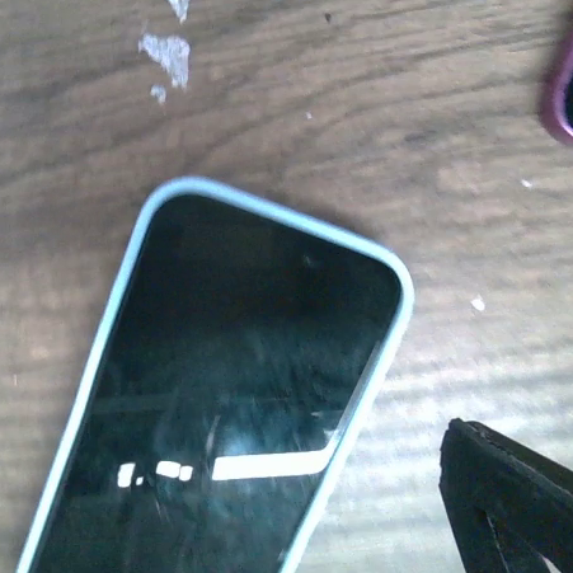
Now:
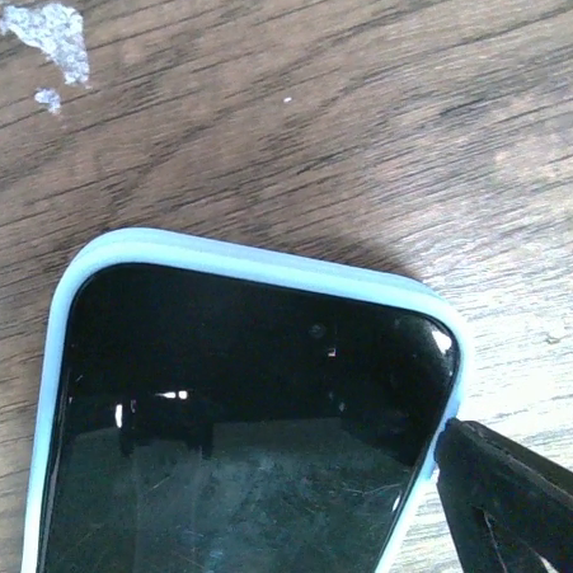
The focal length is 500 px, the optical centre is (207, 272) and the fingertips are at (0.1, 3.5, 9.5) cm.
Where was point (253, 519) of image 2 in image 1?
[248, 402]
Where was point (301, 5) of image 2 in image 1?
[324, 60]
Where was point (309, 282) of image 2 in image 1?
[308, 228]
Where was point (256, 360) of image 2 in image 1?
[268, 273]
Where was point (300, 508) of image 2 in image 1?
[281, 401]
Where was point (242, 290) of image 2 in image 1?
[266, 222]
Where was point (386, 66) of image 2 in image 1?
[374, 105]
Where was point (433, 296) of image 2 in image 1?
[390, 251]
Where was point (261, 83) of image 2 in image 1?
[294, 103]
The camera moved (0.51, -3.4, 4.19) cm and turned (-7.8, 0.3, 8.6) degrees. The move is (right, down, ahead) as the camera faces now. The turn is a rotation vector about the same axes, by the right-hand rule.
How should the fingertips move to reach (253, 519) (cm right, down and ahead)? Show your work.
Match in image 1: (248, 402)
Lens distortion: small
Without the rotation = (248, 402) rotated by (7.8, -0.3, -8.6) degrees = (258, 324)
Parallax in y = 324 − 519 = -195 px
Pixels from centre = 324 − 272 = 52 px
Depth = (focal length × move down − pixels from centre × move ahead) ÷ parallax = (500 × (-3.4) − 52 × 4.19) ÷ (-195) = (-1700 − 217.88) ÷ (-195) = -1917.88 ÷ (-195) = 9.8 cm
Right of the camera = (x − centre x) × depth ÷ focal length = (253 − 207) × 9.8 ÷ 500 = 0.9 cm
Down from the camera = (y − centre y) × depth ÷ focal length = (519 − 272) × 9.8 ÷ 500 = 4.8 cm
Offset = (right, down, depth) − fingertips = (0.9, 4.8, 9.8) − (0.1, 3.5, 9.5) = (0.8, 1.3, 0.3) cm
Would closing now pinch that exact spot? maybe
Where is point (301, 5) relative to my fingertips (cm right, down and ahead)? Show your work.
Match in image 1: (324, 60)
Lens distortion: small
Without the rotation = (324, 60) rotated by (7.8, -0.3, -8.6) degrees = (289, -42)
Parallax in y = -42 − 5 = -47 px
Pixels from centre = -42 − 272 = -314 px
Depth = (focal length × move down − pixels from centre × move ahead) ÷ parallax = (500 × (-3.4) − (-314) × 4.19) ÷ (-47) = (-1700 − (-1315.66)) ÷ (-47) = -384.34 ÷ (-47) = 8.2 cm
Right of the camera = (x − centre x) × depth ÷ focal length = (301 − 207) × 8.2 ÷ 500 = 1.5 cm
Down from the camera = (y − centre y) × depth ÷ focal length = (5 − 272) × 8.2 ÷ 500 = -4.4 cm
Offset = (right, down, depth) − fingertips = (1.5, -4.4, 8.2) − (0.1, 3.5, 9.5) = (1.4, -7.9, -1.3) cm
Would closing now pinch that exact spot? no
